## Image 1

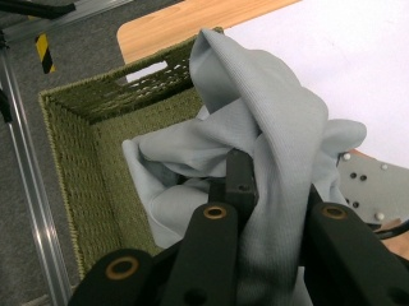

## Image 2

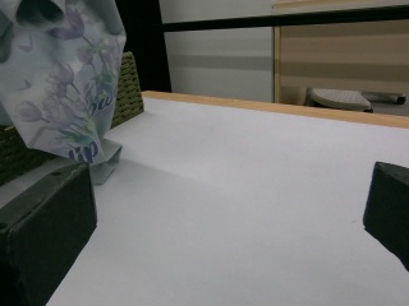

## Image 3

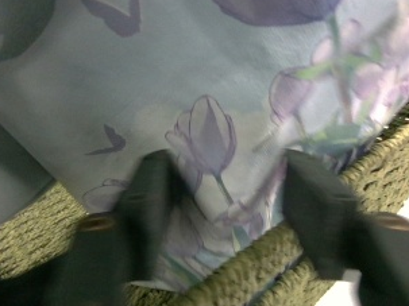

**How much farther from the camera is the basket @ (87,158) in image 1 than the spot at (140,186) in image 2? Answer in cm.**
10.3 centimetres

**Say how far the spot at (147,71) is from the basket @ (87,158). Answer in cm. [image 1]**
approx. 17.5 centimetres

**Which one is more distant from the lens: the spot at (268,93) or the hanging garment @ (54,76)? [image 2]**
the spot at (268,93)

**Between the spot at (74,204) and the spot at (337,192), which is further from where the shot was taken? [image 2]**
the spot at (337,192)

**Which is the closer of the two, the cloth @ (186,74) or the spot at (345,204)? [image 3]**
the spot at (345,204)

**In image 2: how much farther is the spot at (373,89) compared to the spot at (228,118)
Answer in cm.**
approx. 81.5 centimetres

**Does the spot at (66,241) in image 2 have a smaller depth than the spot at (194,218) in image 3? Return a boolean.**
true

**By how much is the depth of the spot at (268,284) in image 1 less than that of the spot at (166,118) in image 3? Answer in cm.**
2.6 centimetres

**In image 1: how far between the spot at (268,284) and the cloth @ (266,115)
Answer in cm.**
approx. 5.0 centimetres

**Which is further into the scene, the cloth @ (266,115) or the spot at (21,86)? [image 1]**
the spot at (21,86)

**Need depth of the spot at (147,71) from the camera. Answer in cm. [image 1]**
approx. 48.6 centimetres

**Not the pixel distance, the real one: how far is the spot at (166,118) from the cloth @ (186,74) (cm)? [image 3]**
approx. 1.7 centimetres

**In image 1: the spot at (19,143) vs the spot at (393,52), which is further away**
the spot at (19,143)

